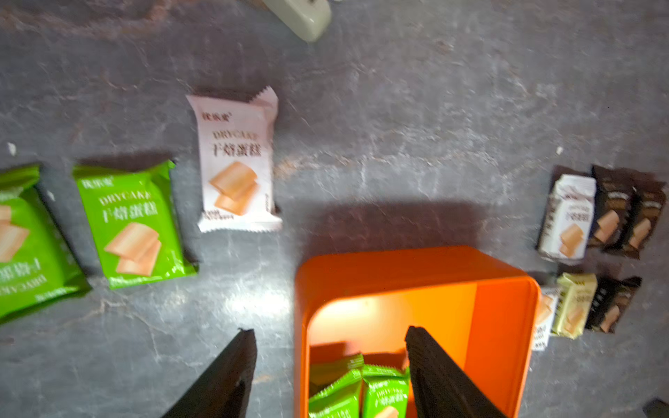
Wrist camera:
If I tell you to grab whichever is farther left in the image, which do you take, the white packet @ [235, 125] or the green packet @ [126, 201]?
the green packet
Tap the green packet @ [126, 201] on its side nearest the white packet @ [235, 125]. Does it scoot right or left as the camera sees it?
left
